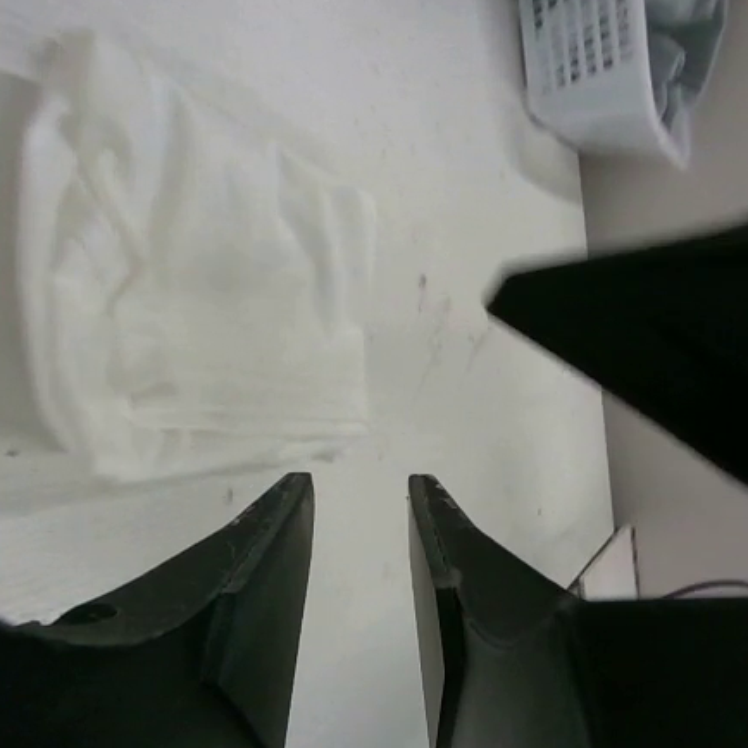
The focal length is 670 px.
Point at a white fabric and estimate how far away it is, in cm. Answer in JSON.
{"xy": [197, 262], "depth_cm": 25.5}
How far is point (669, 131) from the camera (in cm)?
64.2
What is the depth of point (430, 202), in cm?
41.8
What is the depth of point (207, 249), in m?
0.259
